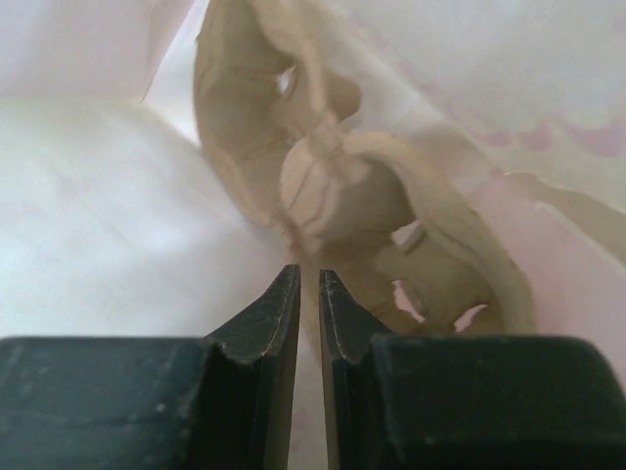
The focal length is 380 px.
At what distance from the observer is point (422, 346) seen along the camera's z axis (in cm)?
3.4

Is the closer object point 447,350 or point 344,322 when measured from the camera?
point 447,350

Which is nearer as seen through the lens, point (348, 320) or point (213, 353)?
point (213, 353)

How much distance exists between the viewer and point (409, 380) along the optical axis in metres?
0.032

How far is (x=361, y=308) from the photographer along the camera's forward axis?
101 millimetres

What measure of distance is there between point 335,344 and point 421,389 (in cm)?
4.8

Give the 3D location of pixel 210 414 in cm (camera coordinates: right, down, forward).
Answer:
(-1.2, 2.1, 4.4)

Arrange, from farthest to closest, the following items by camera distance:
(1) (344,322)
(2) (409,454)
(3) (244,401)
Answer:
(1) (344,322)
(3) (244,401)
(2) (409,454)

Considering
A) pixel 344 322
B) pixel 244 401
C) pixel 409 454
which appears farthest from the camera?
pixel 344 322

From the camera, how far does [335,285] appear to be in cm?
12.3

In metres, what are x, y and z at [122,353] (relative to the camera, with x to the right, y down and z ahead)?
(-0.017, 0.010, 0.033)

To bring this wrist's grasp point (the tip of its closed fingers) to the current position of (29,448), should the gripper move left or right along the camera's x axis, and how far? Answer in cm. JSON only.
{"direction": "left", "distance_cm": 1.9}

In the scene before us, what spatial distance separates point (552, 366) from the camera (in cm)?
3.2

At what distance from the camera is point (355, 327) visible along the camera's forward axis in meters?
0.088

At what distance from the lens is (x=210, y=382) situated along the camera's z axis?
0.042 m

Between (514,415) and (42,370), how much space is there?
3.9cm

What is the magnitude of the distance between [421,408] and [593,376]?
0.015 meters

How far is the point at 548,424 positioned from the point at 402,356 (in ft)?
0.039

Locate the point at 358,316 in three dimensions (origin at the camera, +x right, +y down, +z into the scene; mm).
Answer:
(11, 20, 95)

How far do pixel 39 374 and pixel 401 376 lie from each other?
31 millimetres

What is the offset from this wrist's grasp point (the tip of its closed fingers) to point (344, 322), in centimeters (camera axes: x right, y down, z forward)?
(1.0, 0.3, -5.8)

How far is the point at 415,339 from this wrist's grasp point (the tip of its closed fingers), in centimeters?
11.6

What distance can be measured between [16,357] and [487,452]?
3.9cm

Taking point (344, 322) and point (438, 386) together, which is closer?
point (438, 386)

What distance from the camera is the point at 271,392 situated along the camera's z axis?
0.225 ft

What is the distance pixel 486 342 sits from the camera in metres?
0.034
